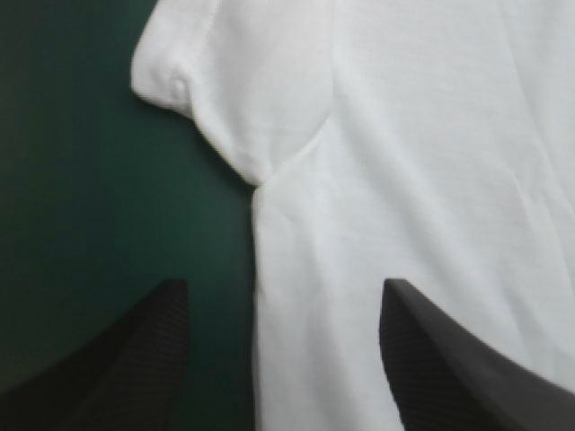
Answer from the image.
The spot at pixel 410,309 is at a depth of 3.8 inches.
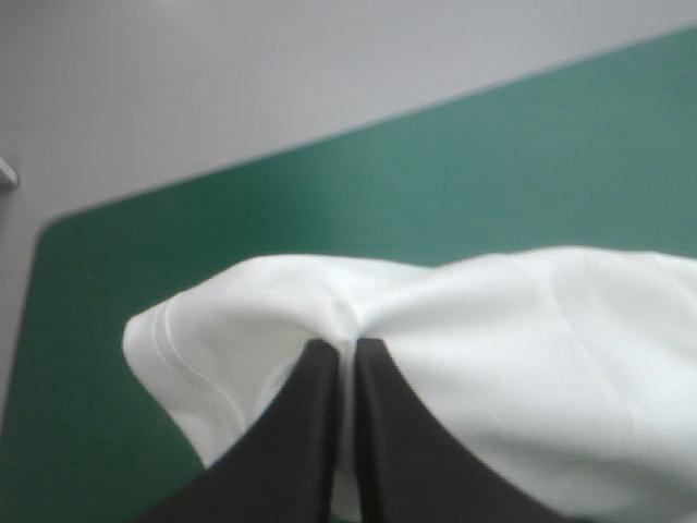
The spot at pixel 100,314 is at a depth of 22.1 inches.
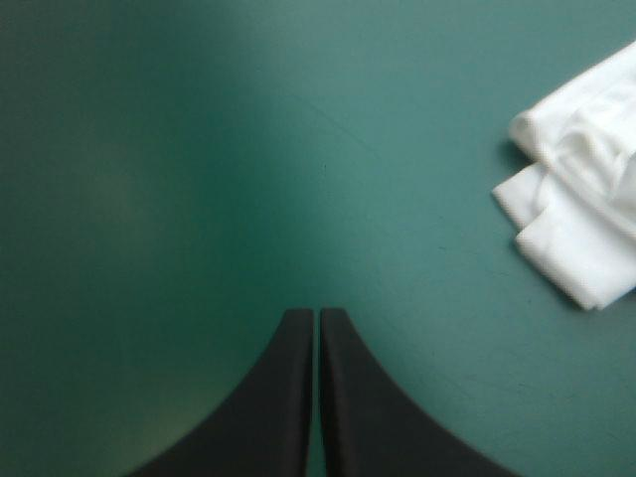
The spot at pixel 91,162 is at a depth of 16.8 inches.
